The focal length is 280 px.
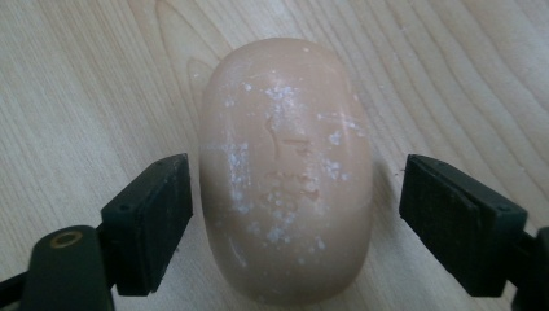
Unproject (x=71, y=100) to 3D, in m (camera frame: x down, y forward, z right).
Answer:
(-0.023, 0.116, -0.084)

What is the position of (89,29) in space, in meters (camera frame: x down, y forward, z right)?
(-0.053, 0.118, -0.078)

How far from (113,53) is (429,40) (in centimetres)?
13.2

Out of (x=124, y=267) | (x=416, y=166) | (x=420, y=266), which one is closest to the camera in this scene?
(x=124, y=267)

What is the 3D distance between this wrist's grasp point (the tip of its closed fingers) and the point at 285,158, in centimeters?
2.8

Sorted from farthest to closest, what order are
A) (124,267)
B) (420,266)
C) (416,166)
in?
(420,266), (416,166), (124,267)

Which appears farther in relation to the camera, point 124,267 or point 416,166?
point 416,166

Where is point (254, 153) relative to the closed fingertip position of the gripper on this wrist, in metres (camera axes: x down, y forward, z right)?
(-0.007, -0.027, -0.015)

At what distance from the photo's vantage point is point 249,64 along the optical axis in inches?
3.60

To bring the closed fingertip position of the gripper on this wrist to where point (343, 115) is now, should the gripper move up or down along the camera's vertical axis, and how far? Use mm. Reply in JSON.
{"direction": "up", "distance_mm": 19}

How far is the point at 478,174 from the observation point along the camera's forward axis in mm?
111

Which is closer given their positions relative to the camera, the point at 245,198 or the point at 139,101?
the point at 245,198

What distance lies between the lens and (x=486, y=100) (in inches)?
4.48

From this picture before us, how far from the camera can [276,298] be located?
0.286ft

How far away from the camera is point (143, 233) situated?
0.204 ft

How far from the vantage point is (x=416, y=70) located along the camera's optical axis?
115 millimetres

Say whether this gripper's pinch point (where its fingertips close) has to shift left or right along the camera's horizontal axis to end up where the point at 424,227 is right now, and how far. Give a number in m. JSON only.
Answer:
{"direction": "right", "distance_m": 0.035}

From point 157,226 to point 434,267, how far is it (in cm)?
10.2

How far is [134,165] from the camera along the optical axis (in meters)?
0.113

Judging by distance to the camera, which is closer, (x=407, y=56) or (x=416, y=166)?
(x=416, y=166)

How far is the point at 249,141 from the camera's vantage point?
8.6cm

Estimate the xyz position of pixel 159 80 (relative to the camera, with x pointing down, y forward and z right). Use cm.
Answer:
(-3.1, 11.6, -4.7)

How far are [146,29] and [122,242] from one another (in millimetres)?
94

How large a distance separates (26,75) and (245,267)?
0.121 metres

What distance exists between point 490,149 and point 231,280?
0.111m

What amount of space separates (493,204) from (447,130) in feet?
0.193

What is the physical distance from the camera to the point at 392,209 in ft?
0.361
